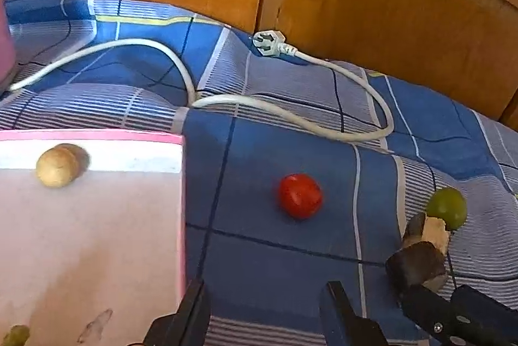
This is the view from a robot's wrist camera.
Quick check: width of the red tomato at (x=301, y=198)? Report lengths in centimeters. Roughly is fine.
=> About 3 centimeters.
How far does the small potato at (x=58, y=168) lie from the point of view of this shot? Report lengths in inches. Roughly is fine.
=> About 7 inches.
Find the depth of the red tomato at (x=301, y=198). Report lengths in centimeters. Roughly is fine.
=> About 21 centimeters.
